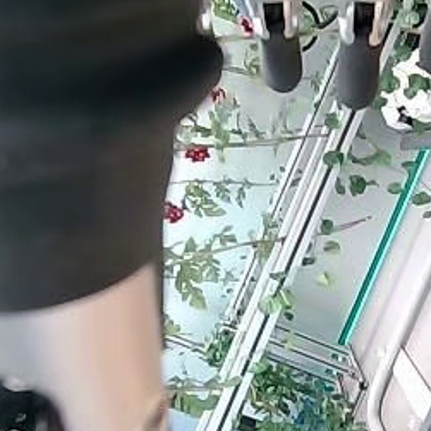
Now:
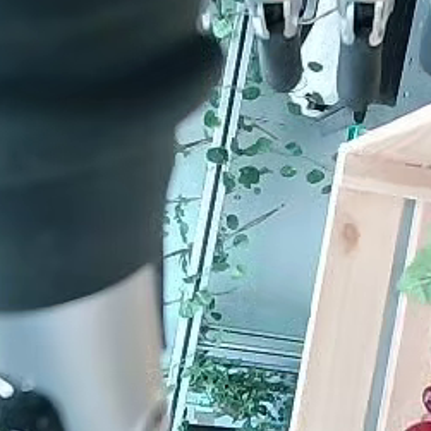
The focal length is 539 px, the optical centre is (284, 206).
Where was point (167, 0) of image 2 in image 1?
on the gripper
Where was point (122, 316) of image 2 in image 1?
on the gripper
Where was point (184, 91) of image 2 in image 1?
on the gripper
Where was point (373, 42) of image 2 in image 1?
on the gripper
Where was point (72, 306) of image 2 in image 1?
on the gripper
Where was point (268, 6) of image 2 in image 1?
on the gripper
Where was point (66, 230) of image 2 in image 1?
on the gripper
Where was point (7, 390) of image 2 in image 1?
on the gripper
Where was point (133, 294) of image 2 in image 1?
on the gripper
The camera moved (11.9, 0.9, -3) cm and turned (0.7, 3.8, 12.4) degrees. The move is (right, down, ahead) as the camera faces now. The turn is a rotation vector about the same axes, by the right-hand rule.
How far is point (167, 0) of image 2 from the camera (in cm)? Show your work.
In image 1: it moves with the camera, so can't triangulate
Estimated depth: about 5.4 cm
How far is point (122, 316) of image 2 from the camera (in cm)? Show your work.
In image 1: it moves with the camera, so can't triangulate
Estimated depth: about 6.6 cm
